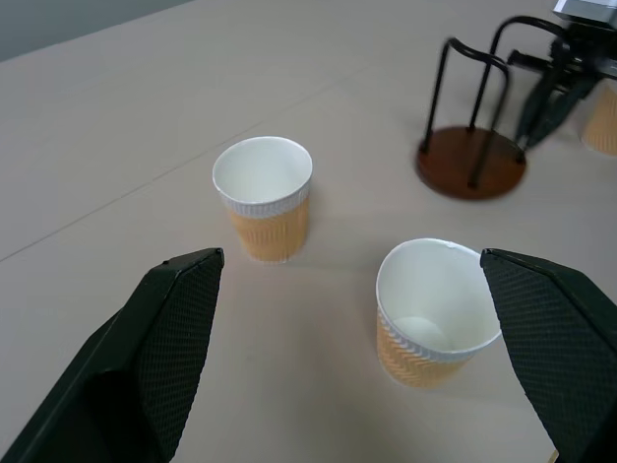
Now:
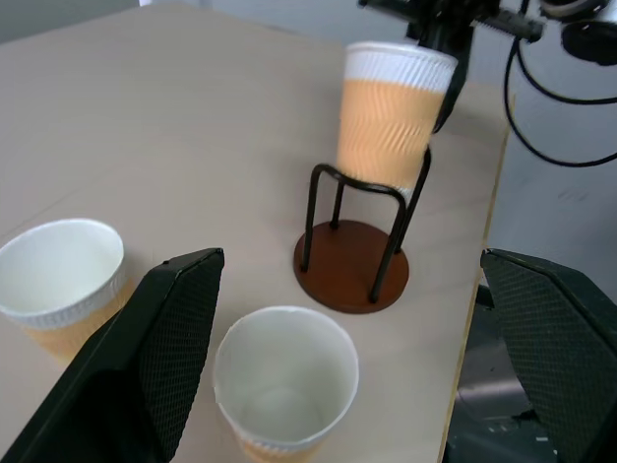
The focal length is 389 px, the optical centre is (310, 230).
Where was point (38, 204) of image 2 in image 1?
[241, 125]
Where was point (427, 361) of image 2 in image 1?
hidden
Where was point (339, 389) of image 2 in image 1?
[481, 327]
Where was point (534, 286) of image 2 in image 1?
on the gripper
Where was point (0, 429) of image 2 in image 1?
hidden
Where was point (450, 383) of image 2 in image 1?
hidden
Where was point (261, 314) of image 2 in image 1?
[422, 241]
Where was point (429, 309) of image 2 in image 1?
hidden
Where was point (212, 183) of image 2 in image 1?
[386, 126]
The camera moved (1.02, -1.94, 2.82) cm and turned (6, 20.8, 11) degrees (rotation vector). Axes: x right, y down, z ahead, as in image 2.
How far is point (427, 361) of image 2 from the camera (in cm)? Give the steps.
Same point in image 1: hidden, so can't triangulate
Depth by eye ≈ 30.1 cm
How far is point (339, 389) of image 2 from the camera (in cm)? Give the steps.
Same point in image 1: (481, 327)
Lens distortion: small
Corrected for the turn = (481, 327) rotated by (-6, -20.8, -11) degrees = (351, 341)
Disparity in y = 341 - 389 = -48 px
Pixels from centre = 341 - 230 = 111 px
Depth = (focal length · move down - pixels from centre · move ahead) / disparity = (389 · (-1.94) - 111 · 2.82) / (-48) = (-754.66 - 313.02) / (-48) = -1067.68 / (-48) = 22.2 cm
